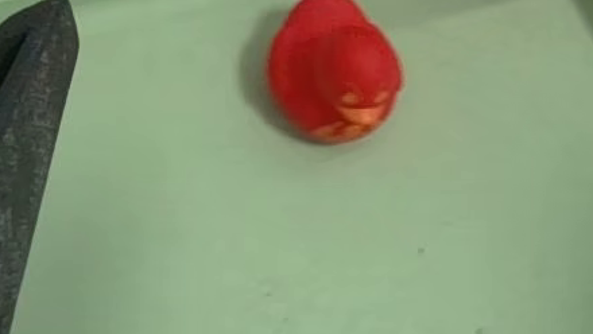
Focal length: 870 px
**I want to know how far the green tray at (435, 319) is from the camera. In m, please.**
0.278

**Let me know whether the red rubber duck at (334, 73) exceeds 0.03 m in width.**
Yes

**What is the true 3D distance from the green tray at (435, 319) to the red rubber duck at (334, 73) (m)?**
0.086

